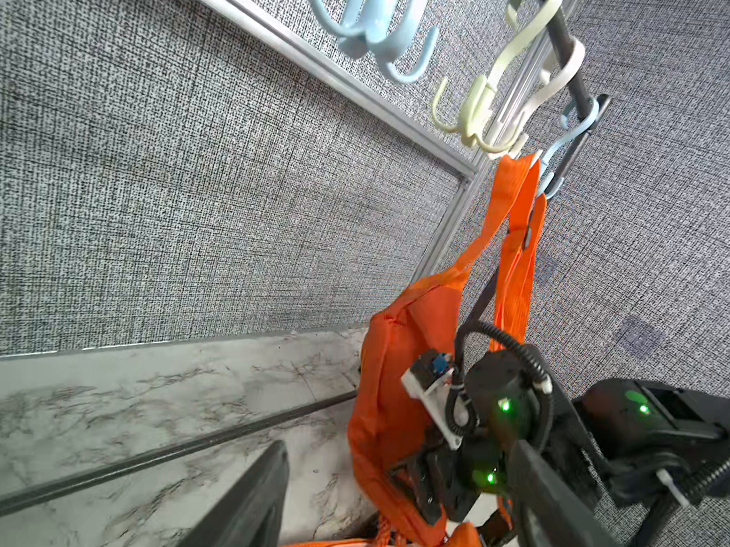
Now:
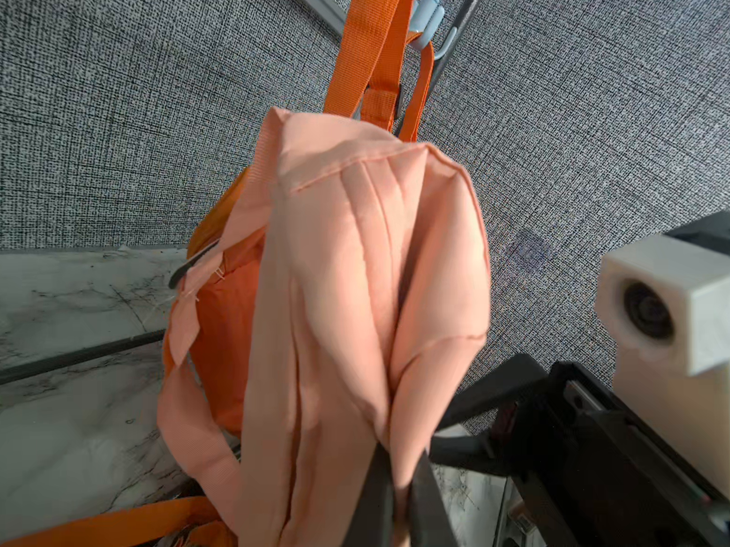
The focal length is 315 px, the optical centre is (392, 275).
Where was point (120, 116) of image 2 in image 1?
[306, 243]
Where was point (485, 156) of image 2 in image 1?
[582, 249]
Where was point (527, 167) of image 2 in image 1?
[628, 259]
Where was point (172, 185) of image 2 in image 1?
[326, 284]
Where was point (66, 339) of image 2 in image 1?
[273, 402]
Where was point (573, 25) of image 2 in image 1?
[661, 138]
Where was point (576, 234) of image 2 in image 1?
[690, 322]
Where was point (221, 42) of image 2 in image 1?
[371, 186]
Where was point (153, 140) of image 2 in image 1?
[321, 255]
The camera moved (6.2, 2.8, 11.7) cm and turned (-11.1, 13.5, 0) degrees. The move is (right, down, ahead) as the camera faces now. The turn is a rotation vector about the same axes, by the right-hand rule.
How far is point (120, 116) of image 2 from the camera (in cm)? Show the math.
Same point in image 1: (306, 243)
Lens distortion: small, but non-square pixels can throw off triangulation
Depth ~ 42.6 cm
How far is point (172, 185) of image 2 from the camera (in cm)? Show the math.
Same point in image 1: (326, 284)
Lens distortion: small
With the camera's turn undone = (326, 284) rotated by (11.1, -13.5, 0) degrees = (241, 220)
Parallax in x = 241 - 172 = 69 px
Pixels from centre = 241 - 392 = -151 px
Depth = (focal length * move right - pixels from centre * move ahead) / parallax = (315 * 6.2 - (-151) * 11.7) / 69 = (1953 - (-1766.7)) / 69 = 3719.7 / 69 = 53.9 cm
